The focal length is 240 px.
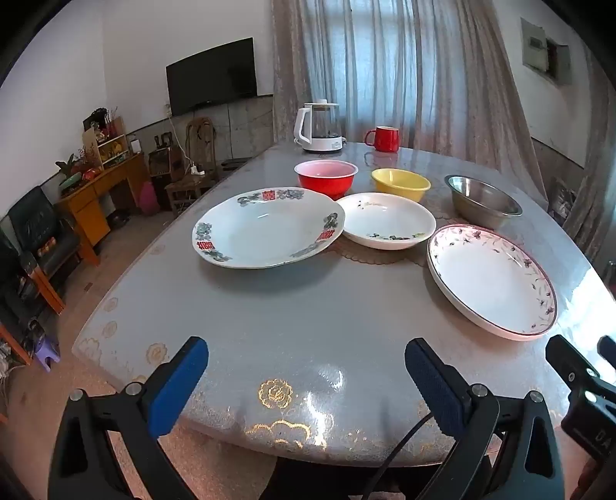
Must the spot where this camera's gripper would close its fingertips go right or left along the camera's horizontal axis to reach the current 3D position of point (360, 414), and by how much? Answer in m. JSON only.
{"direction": "right", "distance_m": 0.041}

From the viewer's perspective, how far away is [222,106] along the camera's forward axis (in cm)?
182.6

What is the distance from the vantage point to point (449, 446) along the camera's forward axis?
118 mm

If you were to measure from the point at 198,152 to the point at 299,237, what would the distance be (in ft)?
7.972

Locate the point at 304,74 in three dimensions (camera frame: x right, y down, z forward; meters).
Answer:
(-0.016, -1.620, 1.485)

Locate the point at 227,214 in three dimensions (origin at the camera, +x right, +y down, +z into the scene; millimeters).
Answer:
(-122, -82, 342)

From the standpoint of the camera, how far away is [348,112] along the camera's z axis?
1.626 metres

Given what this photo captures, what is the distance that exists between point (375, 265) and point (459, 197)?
0.240 metres

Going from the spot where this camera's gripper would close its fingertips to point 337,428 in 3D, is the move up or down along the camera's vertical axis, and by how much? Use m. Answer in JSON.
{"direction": "down", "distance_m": 0.084}

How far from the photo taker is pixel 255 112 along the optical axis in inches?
72.55

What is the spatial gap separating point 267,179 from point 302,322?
415 mm

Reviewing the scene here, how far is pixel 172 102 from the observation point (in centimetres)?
177.4

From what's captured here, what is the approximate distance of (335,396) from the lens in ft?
0.549

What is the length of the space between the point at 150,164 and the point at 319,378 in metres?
3.121

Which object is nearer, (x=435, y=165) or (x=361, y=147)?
(x=435, y=165)

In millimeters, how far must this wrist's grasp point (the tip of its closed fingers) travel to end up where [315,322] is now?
96

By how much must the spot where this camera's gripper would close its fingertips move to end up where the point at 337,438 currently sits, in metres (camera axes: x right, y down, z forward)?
(0.023, 0.089, 0.009)

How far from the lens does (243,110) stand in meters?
1.845

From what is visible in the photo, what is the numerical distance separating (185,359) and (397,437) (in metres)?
0.158

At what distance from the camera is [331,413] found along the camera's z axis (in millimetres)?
156

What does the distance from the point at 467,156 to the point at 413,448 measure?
6.923 ft

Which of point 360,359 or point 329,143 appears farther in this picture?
point 329,143

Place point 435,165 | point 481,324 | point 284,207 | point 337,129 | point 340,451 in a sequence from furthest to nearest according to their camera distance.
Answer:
point 337,129 > point 435,165 > point 284,207 > point 481,324 > point 340,451

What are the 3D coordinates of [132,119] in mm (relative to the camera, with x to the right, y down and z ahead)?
(-2234, -1918, 1938)

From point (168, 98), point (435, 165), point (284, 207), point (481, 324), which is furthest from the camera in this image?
point (168, 98)

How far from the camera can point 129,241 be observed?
194.6 centimetres

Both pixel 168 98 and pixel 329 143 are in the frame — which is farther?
pixel 168 98
